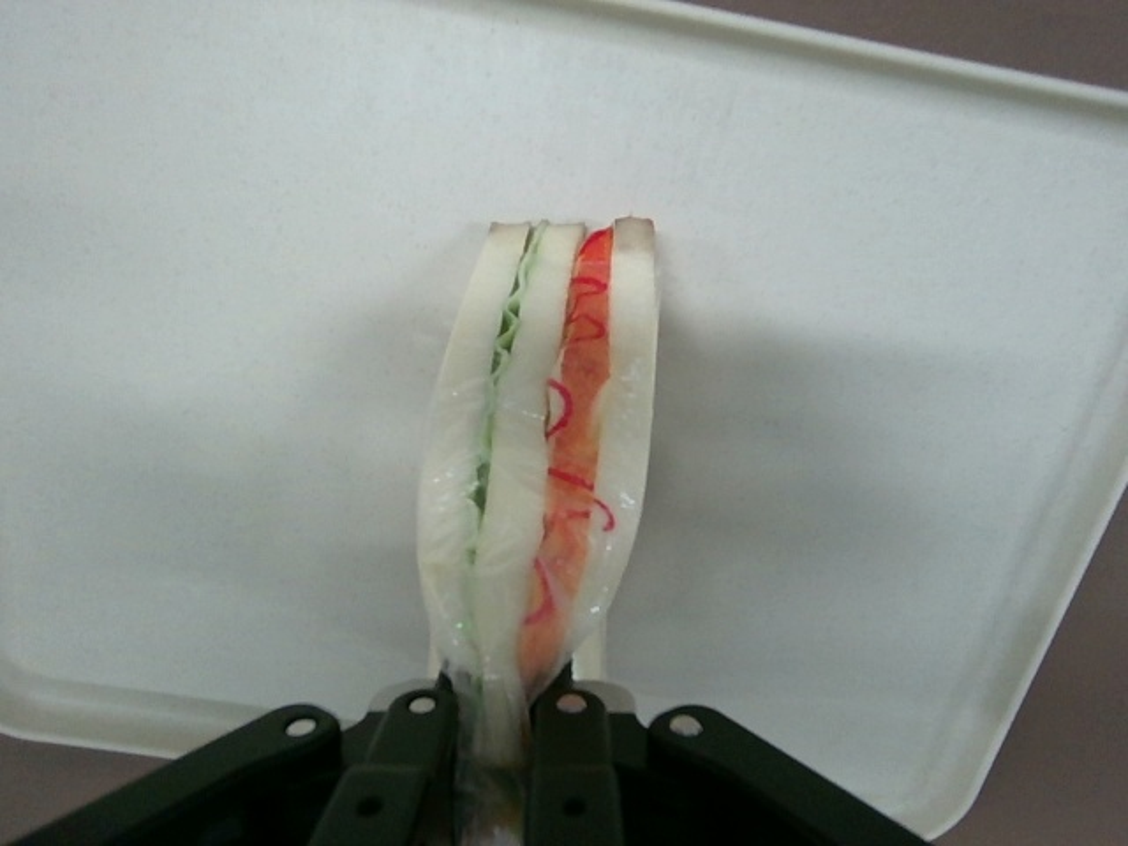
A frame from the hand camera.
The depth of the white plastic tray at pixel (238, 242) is 20 cm.
